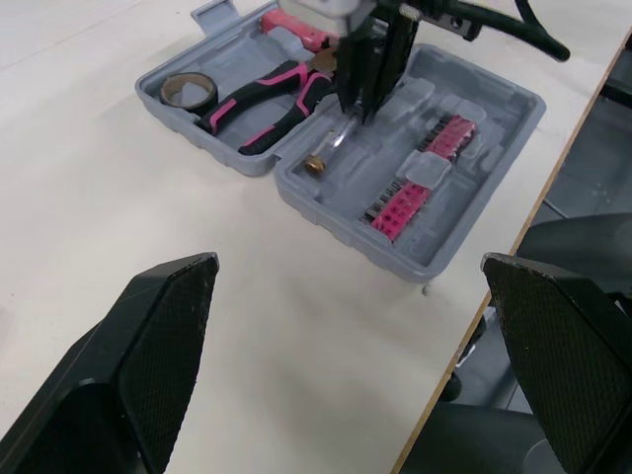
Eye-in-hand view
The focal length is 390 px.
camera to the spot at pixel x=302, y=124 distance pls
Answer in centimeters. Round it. Depth: 27 centimeters.
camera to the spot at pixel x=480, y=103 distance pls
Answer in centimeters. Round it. Depth: 31 centimeters.
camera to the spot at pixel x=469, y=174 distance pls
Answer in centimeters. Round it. Depth: 27 centimeters.
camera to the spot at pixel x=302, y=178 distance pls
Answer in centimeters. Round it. Depth: 25 centimeters.
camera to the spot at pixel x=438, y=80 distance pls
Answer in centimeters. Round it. Depth: 32 centimeters.
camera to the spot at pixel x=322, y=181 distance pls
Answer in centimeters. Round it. Depth: 26 centimeters.
